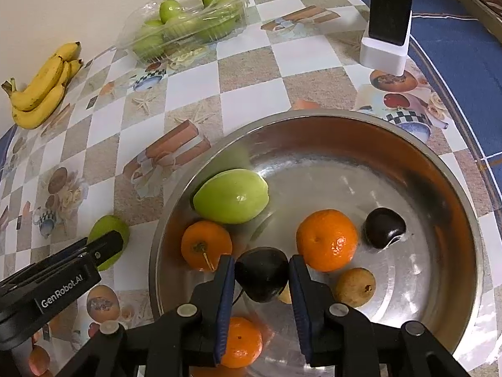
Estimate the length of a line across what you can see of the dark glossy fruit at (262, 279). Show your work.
True span ≈ 2.8 cm
Edge pixels: (262, 246), (262, 303)
Span in pixels = 303 - 246 = 57 px
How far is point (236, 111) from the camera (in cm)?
23.4
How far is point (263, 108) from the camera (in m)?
0.229
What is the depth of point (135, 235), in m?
0.218
